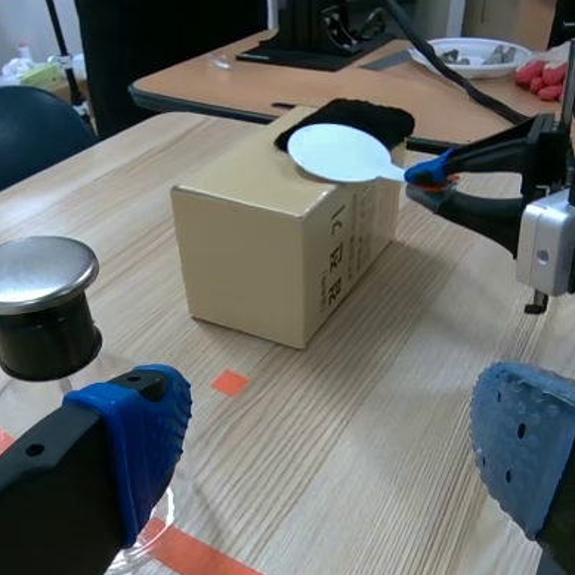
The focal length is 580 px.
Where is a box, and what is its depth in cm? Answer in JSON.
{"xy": [278, 243], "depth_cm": 35.8}
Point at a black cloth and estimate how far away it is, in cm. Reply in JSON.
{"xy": [135, 37], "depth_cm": 110.5}
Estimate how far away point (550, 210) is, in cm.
25.8
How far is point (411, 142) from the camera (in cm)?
67.6
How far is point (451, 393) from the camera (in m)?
0.372
